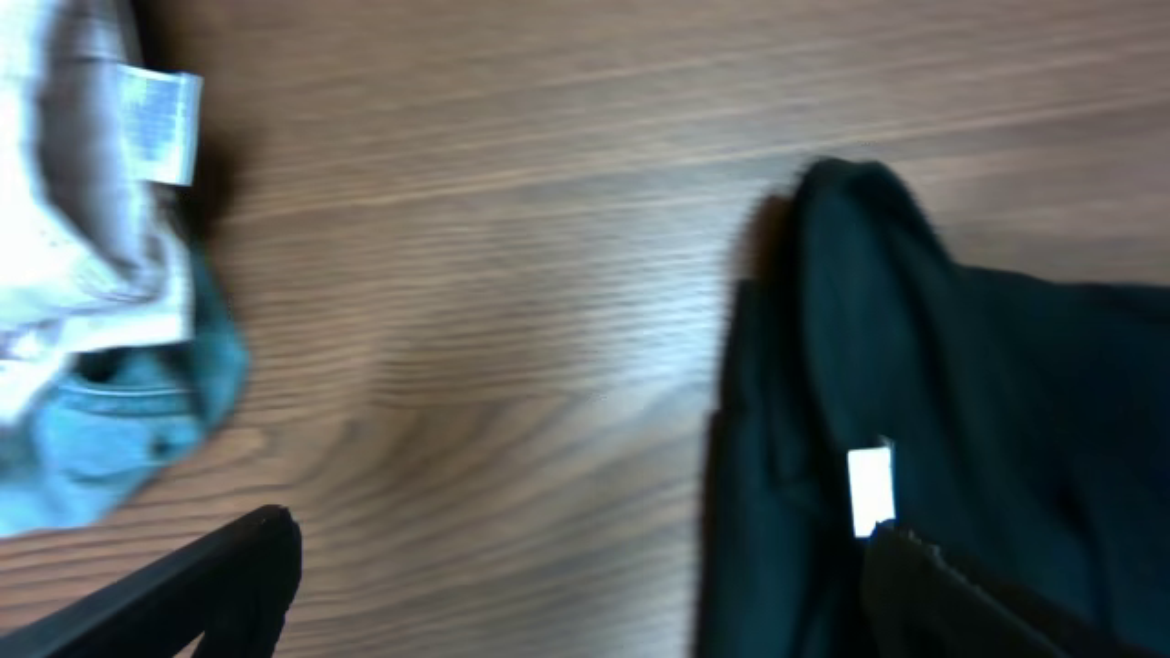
I'd like to know the width of the tag @ (159, 94). In inches, please. Digits only.
0.9
Please report the distance between the lens and the light blue garment @ (143, 399). In inches, please. Digits only.
7.9
Determine the length of the tag @ (159, 94). In inches, please. Digits only.
1.4
What's the camera depth reading for the tag @ (159, 94), in inches? Digits only.
7.7
What's the distance to the black garment @ (827, 392) from the camera position, in inches? Digits only.
8.1
